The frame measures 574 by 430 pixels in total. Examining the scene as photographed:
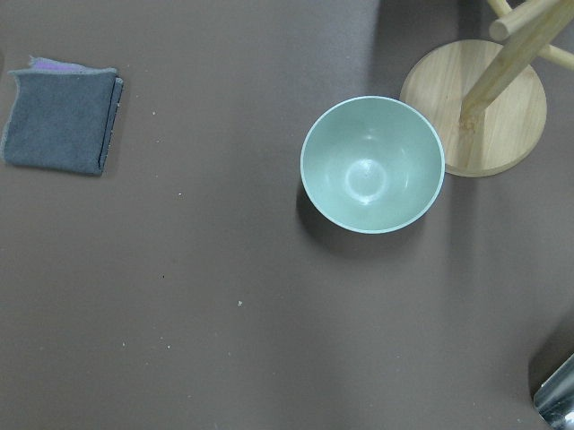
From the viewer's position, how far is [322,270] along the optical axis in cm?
43.6

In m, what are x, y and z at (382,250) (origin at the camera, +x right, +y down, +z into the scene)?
(0.099, 0.038, 0.433)

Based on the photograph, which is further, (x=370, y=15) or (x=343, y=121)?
(x=370, y=15)

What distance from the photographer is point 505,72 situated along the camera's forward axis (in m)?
0.34

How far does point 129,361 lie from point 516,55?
459 millimetres

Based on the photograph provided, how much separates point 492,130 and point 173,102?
351mm

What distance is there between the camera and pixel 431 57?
0.45 m

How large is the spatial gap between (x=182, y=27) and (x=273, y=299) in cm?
33.7

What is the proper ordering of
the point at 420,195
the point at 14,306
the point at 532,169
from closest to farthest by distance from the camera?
the point at 420,195 < the point at 532,169 < the point at 14,306

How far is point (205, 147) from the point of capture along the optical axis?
18.44 inches

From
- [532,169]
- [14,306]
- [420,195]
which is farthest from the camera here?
[14,306]

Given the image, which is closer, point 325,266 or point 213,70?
point 325,266

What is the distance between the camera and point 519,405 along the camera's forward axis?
0.40 metres

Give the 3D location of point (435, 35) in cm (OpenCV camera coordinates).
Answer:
(16.5, -20.0, 46.3)

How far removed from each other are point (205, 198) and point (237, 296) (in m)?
0.11

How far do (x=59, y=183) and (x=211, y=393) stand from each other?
0.959 feet

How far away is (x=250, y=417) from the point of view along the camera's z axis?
420 millimetres

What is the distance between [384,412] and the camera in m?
0.41

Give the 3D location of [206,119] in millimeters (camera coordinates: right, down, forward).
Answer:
(-93, -108, 473)

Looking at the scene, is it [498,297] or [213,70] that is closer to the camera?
[498,297]

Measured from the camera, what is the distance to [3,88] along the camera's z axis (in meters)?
0.50

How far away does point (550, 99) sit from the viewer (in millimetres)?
440

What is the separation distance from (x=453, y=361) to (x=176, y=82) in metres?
0.43
